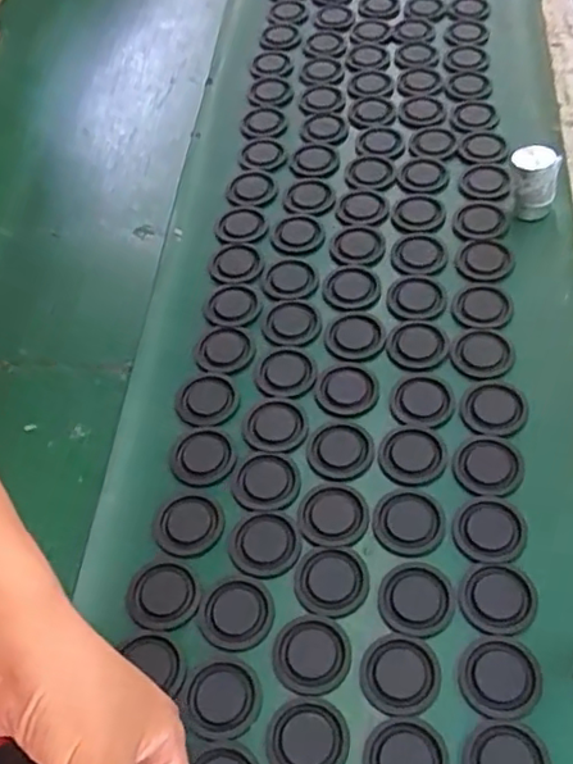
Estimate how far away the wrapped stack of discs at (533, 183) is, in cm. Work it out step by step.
Edge pixels: (535, 144), (534, 221)
Real size ≈ 6.4 cm
Size in the image = sqrt((535 - 534)^2 + (221 - 144)^2) = 77 px
Focal length ≈ 720 px
Distance = focal length * real size / size in the image = 720 * 6.4 / 77 = 59.8 cm
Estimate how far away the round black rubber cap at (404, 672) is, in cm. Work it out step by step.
Edge pixels: (399, 636), (399, 716)
Real size ≈ 4.7 cm
Size in the image = 716 - 636 = 80 px
Distance = focal length * real size / size in the image = 720 * 4.7 / 80 = 42.3 cm
